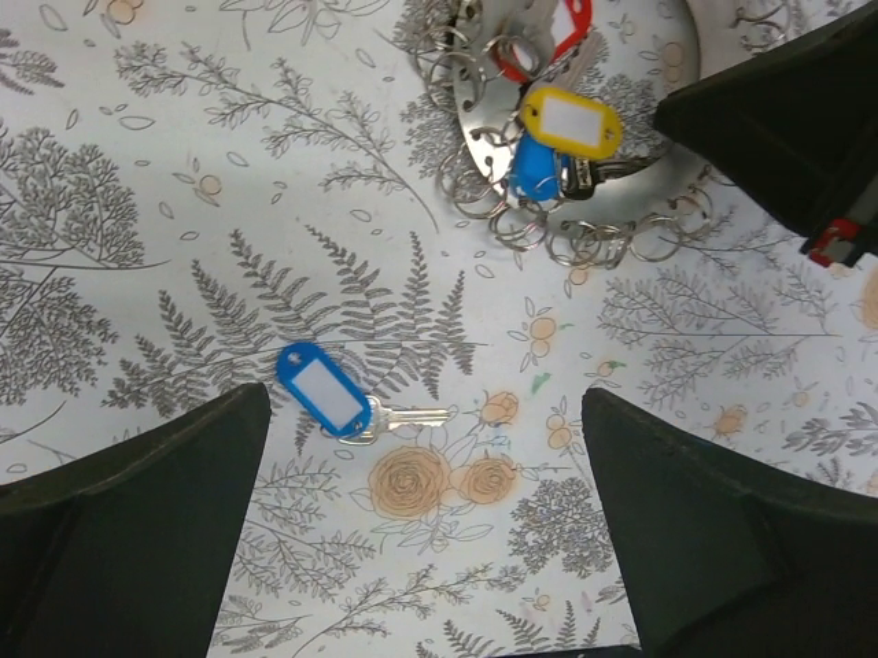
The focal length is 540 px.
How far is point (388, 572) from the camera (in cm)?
27.4
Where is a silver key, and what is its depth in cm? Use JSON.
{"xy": [386, 418], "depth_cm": 24.9}
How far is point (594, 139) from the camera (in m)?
0.224
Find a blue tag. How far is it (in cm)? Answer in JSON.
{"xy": [309, 373], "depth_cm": 22.9}
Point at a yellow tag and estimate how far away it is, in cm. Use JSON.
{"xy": [574, 124], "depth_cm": 21.9}
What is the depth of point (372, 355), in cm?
23.9
